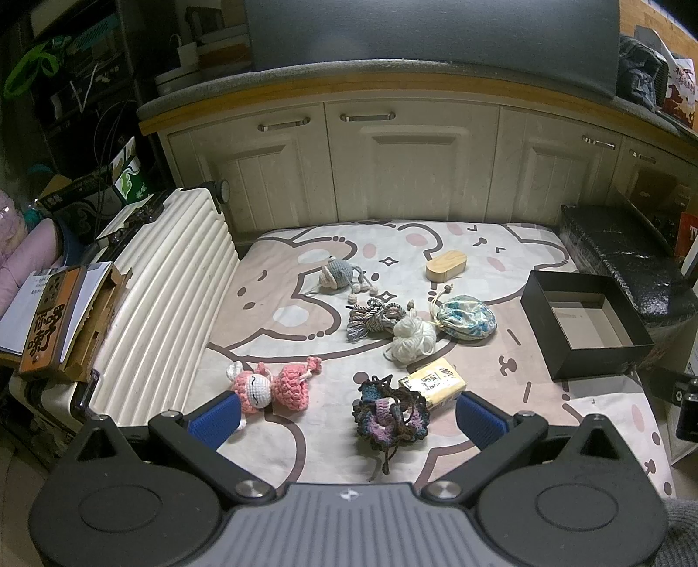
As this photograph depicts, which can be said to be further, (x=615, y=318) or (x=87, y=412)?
(x=615, y=318)

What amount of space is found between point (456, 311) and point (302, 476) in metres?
0.314

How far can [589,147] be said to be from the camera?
1.655 feet

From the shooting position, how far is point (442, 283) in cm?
56.0

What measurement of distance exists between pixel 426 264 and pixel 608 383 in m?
0.394

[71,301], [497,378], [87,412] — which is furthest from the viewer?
[497,378]

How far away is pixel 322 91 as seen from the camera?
1.564 ft

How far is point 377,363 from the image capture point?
454 millimetres

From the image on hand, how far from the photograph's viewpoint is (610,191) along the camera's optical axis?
0.573 m

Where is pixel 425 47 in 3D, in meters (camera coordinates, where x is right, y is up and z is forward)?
(0.130, 0.457, 0.395)

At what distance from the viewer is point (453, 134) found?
549mm

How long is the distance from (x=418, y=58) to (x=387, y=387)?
530mm

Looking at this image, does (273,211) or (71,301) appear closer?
(71,301)

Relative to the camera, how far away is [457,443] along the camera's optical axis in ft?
1.171

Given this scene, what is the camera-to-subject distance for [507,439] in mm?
79

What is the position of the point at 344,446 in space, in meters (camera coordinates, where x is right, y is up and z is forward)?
(-0.005, -0.153, 0.370)

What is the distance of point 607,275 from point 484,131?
1.217 ft

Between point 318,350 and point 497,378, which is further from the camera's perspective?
point 318,350

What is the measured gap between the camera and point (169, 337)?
0.430m

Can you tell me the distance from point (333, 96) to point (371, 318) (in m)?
0.411

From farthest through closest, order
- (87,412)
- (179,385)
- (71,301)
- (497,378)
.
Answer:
(179,385), (497,378), (71,301), (87,412)

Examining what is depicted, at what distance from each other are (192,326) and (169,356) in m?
0.083

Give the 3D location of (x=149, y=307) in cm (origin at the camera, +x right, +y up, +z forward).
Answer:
(-27.0, 1.6, 38.5)
